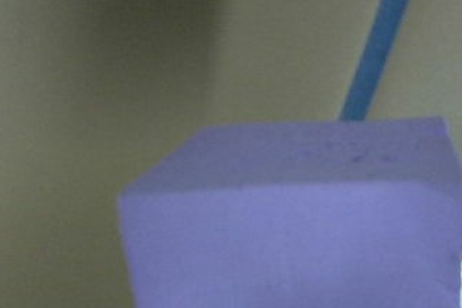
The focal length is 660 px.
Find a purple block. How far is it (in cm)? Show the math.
Pixel: (295, 249)
Endpoints: (136, 303), (458, 303)
Span in pixels = 458 − 136 = 322 px
Real span ≈ 5.7 cm
Distance from the camera = focal length × real span / span in pixels = 660 × 5.7 / 322 = 11.7 cm
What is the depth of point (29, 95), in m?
0.257
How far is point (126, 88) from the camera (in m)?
0.255
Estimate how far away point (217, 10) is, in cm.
24.4
